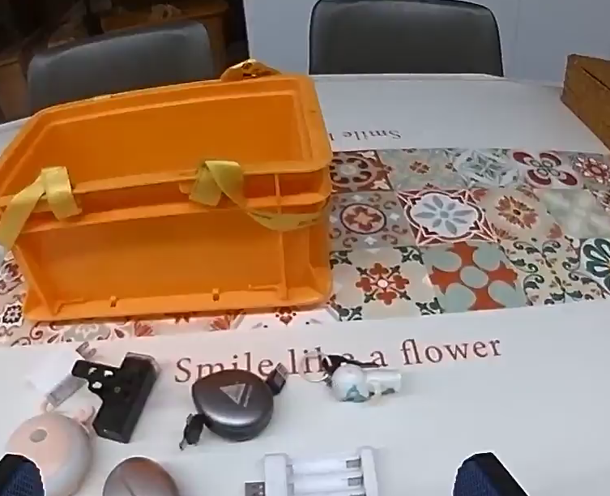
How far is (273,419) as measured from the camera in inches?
13.99

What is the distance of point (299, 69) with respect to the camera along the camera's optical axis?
131.9 centimetres

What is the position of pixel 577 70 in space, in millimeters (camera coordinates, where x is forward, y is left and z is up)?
(754, -484, 325)

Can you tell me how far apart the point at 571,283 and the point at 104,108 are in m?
0.52

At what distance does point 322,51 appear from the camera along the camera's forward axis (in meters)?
0.90

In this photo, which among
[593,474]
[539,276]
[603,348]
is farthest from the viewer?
[539,276]

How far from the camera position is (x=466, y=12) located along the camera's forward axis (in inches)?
34.25

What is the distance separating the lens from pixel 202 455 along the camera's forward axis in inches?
13.06

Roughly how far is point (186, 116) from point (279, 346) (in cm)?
25.5

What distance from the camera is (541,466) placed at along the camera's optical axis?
0.32 meters

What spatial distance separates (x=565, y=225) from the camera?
1.763 ft

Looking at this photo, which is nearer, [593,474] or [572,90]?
[593,474]

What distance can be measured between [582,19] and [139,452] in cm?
163.9

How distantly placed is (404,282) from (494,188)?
0.716 feet

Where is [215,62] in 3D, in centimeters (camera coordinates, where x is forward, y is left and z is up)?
(88.1, 15.9, 35.0)

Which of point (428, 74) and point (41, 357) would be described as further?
point (428, 74)

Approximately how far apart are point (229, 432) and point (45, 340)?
0.21 metres

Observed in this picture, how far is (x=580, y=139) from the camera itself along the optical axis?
0.72m

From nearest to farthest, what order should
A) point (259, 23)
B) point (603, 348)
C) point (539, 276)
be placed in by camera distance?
point (603, 348) → point (539, 276) → point (259, 23)

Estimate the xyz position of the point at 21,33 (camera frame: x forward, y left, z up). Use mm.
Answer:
(1358, 902, 750)

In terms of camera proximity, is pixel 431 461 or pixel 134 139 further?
pixel 134 139

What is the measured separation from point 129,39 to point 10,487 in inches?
36.32

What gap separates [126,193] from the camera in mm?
350
